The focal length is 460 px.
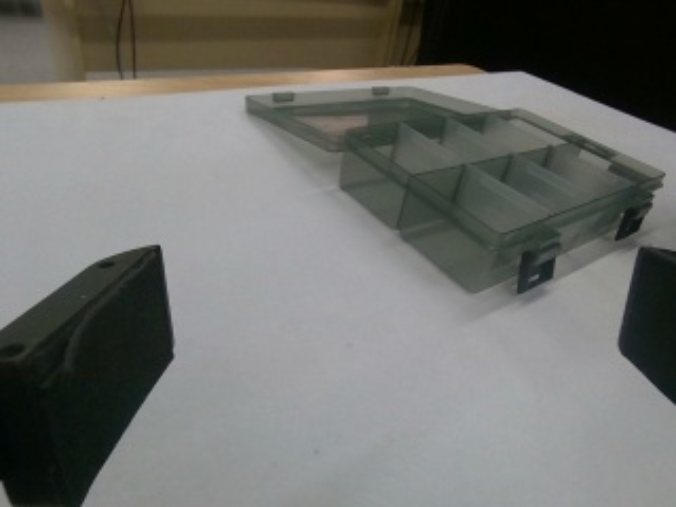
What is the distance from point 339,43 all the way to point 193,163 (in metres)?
1.66

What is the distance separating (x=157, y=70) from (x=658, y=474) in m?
1.66

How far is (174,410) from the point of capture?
0.546ft

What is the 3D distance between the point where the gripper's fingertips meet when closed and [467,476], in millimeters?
99

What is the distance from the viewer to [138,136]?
33.6 centimetres

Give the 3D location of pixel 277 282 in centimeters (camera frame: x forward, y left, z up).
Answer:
(23.2, 3.0, -1.4)

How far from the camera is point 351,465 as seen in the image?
16.0 cm

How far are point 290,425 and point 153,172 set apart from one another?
20.1 cm

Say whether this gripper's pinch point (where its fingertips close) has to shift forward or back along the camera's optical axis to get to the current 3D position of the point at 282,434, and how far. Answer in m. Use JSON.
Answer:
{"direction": "forward", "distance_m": 0.054}

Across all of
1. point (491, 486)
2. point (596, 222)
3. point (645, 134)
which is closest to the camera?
point (491, 486)

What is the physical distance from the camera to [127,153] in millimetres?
313

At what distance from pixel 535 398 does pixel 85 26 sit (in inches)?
62.13

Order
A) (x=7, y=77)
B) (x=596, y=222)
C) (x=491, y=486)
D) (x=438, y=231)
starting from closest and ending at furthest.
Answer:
(x=491, y=486), (x=438, y=231), (x=596, y=222), (x=7, y=77)

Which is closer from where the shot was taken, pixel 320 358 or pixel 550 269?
pixel 320 358

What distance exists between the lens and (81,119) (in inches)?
13.55

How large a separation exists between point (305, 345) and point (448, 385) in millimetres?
64

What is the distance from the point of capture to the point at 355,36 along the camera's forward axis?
1.81m

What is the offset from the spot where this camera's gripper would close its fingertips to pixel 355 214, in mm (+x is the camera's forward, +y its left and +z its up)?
(182, 0, 27)

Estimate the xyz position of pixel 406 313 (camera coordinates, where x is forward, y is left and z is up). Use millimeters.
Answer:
(227, -34, -30)

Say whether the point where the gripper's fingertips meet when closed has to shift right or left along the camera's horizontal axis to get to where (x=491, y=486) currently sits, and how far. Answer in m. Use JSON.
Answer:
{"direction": "right", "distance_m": 0.042}

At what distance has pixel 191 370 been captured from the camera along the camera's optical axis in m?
0.18

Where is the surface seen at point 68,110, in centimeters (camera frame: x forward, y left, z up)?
(35.1, 20.5, 10.9)

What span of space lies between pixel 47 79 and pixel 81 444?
2597 mm

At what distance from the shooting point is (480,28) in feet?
4.61

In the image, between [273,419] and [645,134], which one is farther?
[645,134]

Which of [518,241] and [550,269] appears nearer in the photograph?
[518,241]

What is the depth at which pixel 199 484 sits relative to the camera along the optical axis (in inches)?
5.79
